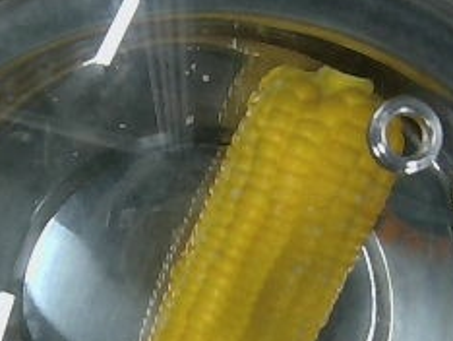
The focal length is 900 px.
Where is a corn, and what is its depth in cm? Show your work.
Location: (299, 192)
Edges: (206, 198), (350, 267)
Size in pixels = sqrt((350 - 206)^2 + (267 - 198)^2) = 160 px
True size: about 4.6 cm
Distance from the camera = focal length * true size / size in pixels = 900 * 4.6 / 160 = 25.9 cm
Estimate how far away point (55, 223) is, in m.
0.311
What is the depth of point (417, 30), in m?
0.206
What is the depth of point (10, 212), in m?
0.300
